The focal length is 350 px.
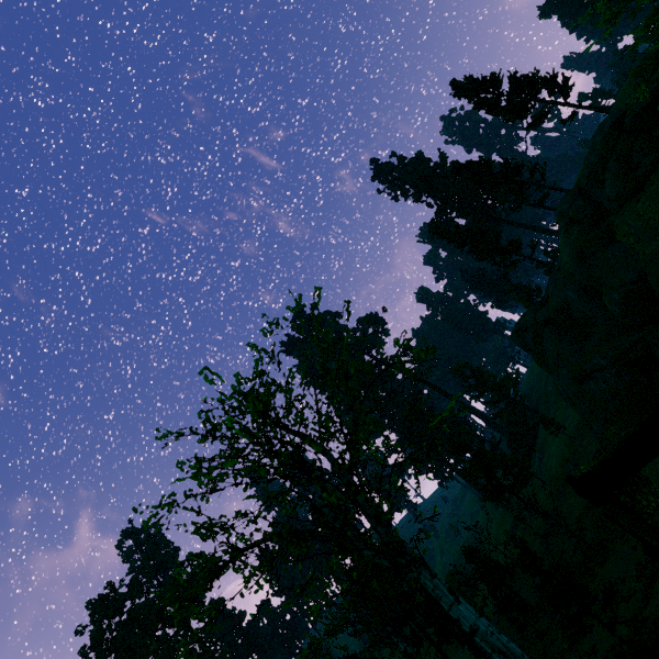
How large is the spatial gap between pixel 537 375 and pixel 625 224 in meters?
44.6

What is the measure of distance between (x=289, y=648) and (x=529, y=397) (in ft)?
242

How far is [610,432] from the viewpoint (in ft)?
88.4

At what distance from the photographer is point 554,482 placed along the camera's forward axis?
37.3 m

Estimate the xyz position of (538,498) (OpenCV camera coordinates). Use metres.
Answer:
(30.11, 24.21, 50.16)

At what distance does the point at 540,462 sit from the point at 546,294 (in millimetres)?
25647

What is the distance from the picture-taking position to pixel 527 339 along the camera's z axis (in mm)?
40264

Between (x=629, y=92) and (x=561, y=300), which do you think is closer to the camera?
(x=629, y=92)

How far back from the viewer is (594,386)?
924 inches

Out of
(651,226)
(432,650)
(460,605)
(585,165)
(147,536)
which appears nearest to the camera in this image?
(460,605)

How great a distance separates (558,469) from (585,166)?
30.2 metres

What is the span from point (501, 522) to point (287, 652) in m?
56.4

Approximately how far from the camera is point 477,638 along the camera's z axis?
9.87 meters

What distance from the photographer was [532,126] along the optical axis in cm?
3432

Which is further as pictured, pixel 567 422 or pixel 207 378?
pixel 567 422

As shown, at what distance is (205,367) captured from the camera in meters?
11.5

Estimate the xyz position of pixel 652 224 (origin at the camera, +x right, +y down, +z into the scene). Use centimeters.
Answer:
(2438, -793, 2587)

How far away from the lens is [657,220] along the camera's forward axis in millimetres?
25447

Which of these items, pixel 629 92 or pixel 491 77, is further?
pixel 491 77

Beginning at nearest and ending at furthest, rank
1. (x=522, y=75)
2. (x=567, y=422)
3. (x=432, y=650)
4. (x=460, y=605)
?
(x=460, y=605) < (x=522, y=75) < (x=567, y=422) < (x=432, y=650)

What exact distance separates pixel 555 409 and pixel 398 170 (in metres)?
50.8

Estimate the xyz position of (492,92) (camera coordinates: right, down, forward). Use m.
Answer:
(17.31, -25.14, 36.65)

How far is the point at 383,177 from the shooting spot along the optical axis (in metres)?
71.4
